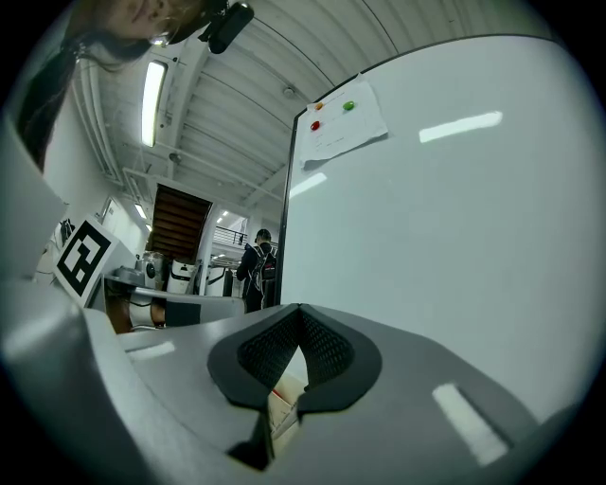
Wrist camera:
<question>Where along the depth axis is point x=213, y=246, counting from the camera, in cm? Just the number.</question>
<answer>270.8</answer>
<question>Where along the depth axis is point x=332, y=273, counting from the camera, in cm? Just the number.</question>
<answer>19.9</answer>
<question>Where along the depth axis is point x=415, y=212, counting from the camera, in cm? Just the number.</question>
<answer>14.0</answer>
